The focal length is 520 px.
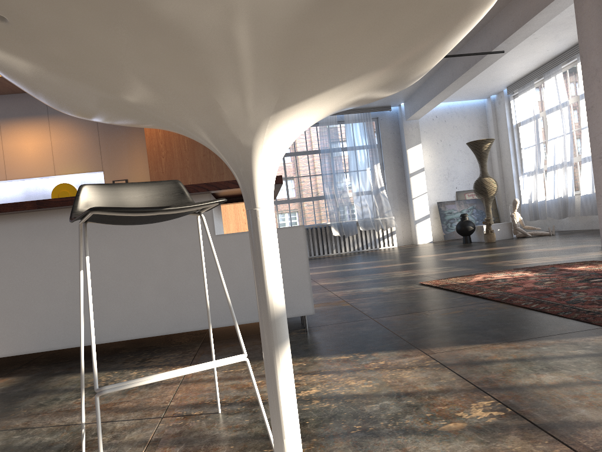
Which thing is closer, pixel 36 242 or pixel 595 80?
pixel 36 242

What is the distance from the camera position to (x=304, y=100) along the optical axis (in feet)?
2.80

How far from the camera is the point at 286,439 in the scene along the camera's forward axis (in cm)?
93

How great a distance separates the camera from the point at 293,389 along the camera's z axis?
0.95 metres

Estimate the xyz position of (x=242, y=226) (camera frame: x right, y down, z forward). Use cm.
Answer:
(-81, -11, 522)

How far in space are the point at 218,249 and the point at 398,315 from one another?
1.24 m

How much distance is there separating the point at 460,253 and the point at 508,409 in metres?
7.46

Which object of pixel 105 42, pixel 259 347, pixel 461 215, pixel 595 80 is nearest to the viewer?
pixel 105 42

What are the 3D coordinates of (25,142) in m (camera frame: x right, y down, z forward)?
(-3.14, -1.00, 5.48)

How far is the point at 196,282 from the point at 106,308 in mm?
533

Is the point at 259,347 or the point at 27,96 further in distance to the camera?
the point at 27,96

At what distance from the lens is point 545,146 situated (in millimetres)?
13151

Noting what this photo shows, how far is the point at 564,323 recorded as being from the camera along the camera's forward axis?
2.62 meters

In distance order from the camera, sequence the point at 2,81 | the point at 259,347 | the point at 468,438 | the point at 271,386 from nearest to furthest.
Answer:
1. the point at 271,386
2. the point at 468,438
3. the point at 259,347
4. the point at 2,81

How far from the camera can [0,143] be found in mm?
5453

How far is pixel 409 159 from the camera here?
14.7 m

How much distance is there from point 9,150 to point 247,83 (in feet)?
18.7

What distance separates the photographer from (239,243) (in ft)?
10.3

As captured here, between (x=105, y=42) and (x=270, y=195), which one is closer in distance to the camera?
(x=105, y=42)

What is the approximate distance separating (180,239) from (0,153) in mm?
3572

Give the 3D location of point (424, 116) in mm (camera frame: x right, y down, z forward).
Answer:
(2950, -3501, 15135)

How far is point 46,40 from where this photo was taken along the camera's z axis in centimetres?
67

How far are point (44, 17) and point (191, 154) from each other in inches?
184
